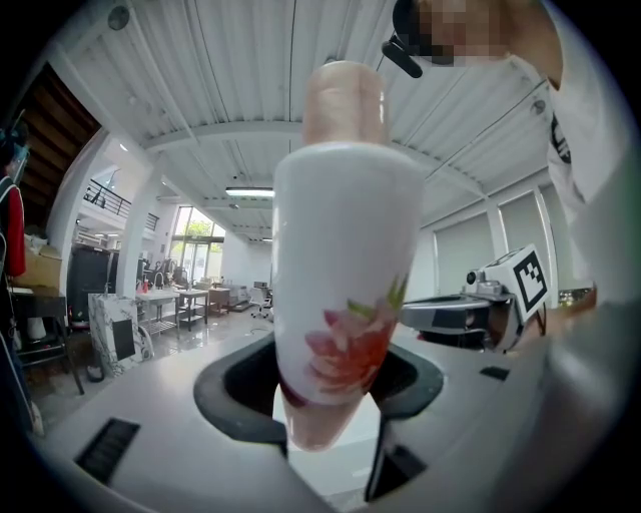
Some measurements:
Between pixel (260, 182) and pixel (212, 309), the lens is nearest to pixel (260, 182).
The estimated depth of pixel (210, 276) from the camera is 5.2 meters.
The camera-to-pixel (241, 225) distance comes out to 5.1 meters.
